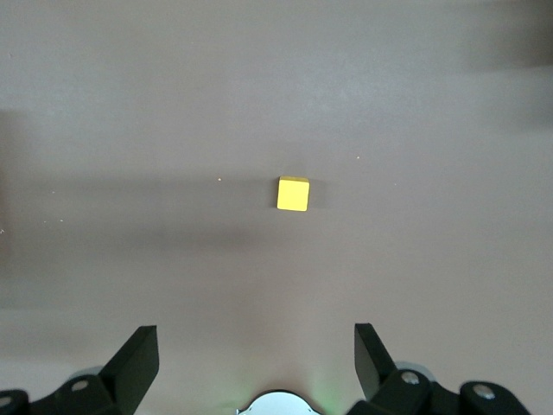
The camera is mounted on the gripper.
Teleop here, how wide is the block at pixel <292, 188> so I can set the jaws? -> I'd say 4.9cm.
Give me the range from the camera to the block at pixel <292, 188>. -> 55.2cm, roughly.
